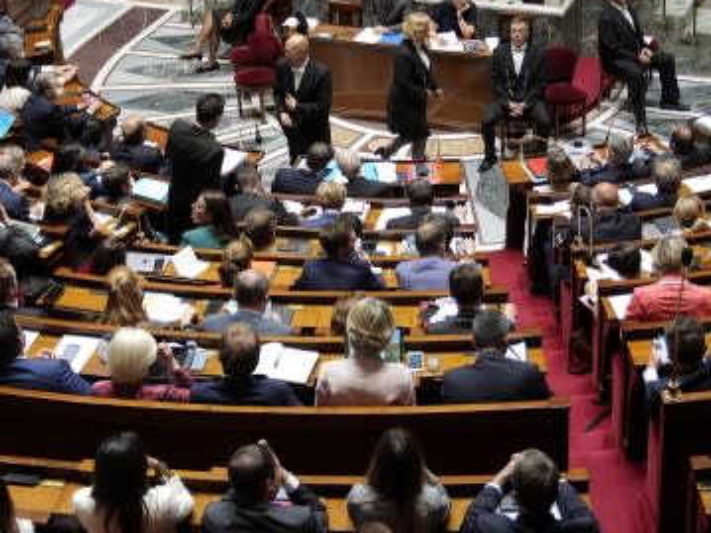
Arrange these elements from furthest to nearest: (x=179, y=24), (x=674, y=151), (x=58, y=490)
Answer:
(x=179, y=24) → (x=674, y=151) → (x=58, y=490)

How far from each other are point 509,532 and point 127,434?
1.38 meters

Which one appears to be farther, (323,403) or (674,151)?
(674,151)

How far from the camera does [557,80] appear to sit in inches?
463

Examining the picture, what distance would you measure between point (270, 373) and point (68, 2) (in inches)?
383

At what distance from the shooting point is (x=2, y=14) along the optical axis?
13.2m

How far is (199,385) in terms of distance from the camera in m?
6.24

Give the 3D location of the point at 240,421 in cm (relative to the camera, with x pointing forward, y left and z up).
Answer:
(600, 47, -63)

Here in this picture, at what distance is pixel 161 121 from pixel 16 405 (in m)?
6.69

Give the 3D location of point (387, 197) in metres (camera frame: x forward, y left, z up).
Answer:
(9.38, -0.20, 0.45)

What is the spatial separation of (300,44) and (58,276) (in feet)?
11.6

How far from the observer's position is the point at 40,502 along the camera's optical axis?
5.75 m

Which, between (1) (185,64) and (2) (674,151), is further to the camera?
(1) (185,64)

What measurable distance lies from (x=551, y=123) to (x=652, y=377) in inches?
215

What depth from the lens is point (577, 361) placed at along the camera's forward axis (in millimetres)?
7898

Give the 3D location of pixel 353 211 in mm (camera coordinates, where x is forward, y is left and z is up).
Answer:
(8999, 11, 342)

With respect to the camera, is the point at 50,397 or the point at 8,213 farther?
the point at 8,213

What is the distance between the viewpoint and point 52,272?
8018mm

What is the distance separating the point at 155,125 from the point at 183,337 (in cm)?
511

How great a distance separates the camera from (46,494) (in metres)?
5.80

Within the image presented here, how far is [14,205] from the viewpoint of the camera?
856 centimetres

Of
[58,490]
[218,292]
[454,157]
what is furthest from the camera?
[454,157]

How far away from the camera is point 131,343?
20.0 ft
